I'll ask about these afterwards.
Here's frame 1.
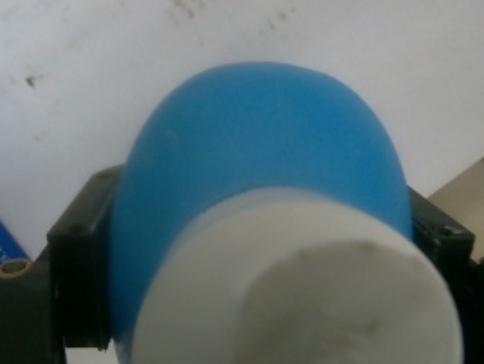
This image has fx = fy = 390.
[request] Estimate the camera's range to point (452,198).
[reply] 45.9 centimetres
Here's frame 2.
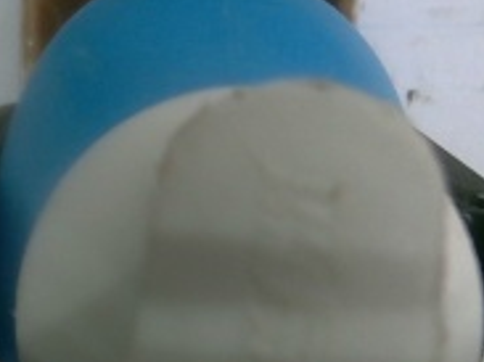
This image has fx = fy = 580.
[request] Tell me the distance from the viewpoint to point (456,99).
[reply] 35.3 centimetres
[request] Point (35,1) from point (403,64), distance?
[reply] 23.8 centimetres
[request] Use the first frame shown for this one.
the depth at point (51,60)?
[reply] 28.0 centimetres
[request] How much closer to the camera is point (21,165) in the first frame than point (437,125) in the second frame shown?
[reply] 6.7 centimetres
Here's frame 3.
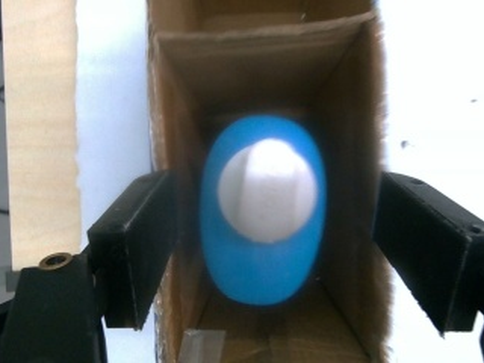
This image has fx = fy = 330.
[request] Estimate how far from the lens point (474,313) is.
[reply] 7.1 centimetres
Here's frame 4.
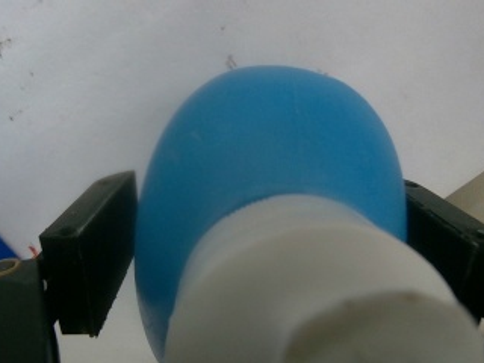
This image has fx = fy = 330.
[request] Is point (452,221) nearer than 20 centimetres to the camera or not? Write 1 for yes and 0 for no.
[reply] 1
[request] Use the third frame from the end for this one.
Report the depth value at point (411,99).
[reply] 35.0 centimetres
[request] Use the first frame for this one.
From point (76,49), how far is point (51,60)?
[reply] 2.1 centimetres
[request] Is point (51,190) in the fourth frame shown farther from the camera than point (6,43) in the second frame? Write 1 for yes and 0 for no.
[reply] 0
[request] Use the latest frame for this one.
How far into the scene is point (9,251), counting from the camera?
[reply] 21.5 centimetres
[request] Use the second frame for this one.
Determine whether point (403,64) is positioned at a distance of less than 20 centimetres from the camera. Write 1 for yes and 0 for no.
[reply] 0
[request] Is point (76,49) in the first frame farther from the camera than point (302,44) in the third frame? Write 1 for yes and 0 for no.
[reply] 1
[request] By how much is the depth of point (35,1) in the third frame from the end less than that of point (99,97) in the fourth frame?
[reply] 3.6 centimetres
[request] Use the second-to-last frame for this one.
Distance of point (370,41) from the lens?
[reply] 14.1 centimetres
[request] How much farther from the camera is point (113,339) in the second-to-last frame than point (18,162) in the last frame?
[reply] 10.3 centimetres
